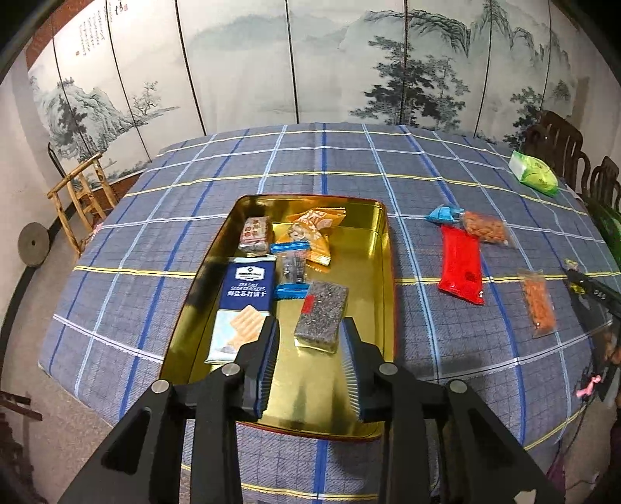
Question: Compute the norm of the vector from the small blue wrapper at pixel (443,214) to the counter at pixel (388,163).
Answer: Roughly 0.182 m

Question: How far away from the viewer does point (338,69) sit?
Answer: Roughly 0.793 m

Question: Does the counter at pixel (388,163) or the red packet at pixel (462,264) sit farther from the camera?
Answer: The counter

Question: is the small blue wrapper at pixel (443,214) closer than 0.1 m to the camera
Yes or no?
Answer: No

